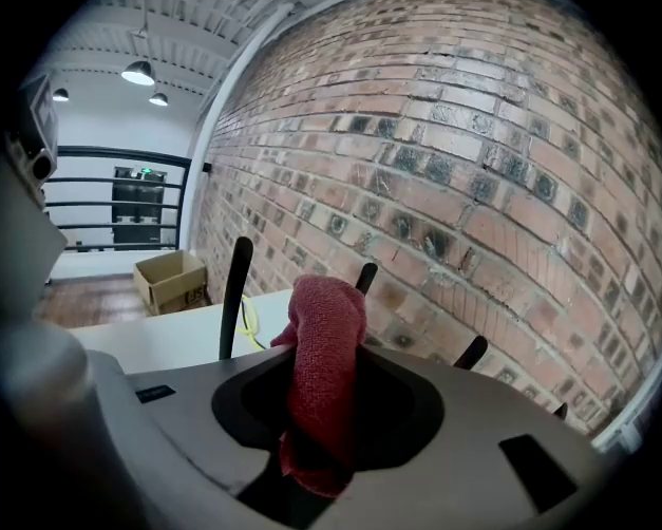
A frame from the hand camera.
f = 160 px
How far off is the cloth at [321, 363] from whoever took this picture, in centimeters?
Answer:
Maybe 7.1cm.
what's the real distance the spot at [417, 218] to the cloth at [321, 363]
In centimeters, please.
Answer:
approx 27.8cm
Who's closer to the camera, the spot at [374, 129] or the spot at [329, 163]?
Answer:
Closer: the spot at [374, 129]
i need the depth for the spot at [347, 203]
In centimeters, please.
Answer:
I'd say 33.7cm.
